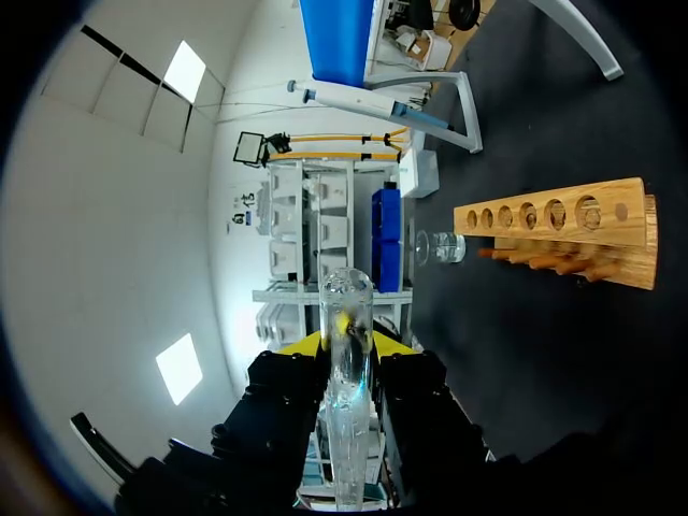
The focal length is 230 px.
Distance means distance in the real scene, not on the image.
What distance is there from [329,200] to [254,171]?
1.172 meters

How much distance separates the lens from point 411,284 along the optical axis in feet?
6.836

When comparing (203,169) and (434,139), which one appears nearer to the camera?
(434,139)

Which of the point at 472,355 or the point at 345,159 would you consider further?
the point at 345,159

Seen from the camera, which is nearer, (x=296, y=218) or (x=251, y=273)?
(x=296, y=218)

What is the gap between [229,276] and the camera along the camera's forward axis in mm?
2419

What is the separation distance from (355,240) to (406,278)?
0.675m

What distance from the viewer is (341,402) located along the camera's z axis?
0.374 feet

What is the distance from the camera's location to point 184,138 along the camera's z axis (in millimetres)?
1672

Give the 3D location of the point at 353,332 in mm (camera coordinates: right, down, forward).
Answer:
(2, 40, 107)

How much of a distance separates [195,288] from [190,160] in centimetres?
141.6

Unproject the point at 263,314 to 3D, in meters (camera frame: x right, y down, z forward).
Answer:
(-0.799, 0.595, 1.978)

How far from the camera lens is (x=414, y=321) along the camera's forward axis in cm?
71.3

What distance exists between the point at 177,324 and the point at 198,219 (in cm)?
117.6

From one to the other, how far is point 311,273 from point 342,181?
3.337 ft

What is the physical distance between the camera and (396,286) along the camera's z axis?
1845mm

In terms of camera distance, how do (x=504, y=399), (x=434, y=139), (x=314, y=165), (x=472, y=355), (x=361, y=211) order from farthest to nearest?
(x=361, y=211) → (x=314, y=165) → (x=434, y=139) → (x=472, y=355) → (x=504, y=399)

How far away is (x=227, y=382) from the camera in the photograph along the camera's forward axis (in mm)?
2501

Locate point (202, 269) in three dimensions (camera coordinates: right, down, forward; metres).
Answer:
(-1.719, 0.212, 2.271)

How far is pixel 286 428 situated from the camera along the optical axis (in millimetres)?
64

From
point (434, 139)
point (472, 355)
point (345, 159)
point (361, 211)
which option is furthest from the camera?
point (361, 211)

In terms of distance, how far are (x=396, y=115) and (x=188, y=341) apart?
2.593 metres

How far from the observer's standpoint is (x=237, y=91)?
2193 millimetres
